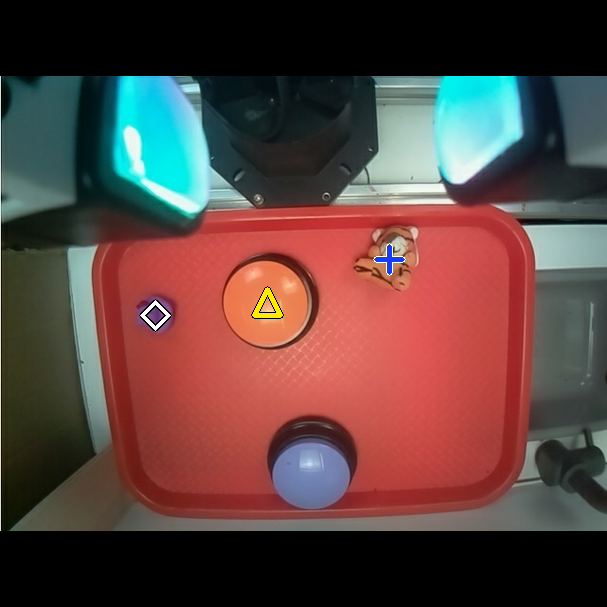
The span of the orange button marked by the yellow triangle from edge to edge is 8.0 cm.
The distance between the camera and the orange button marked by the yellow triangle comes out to 26.5 cm.
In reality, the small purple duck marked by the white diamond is 3.4 cm wide.
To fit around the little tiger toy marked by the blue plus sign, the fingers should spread 4.6 cm.
